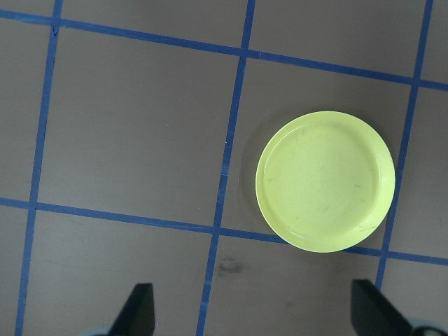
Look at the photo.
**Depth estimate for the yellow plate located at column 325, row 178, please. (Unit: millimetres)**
approx. 434 millimetres

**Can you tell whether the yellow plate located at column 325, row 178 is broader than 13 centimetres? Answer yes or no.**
yes

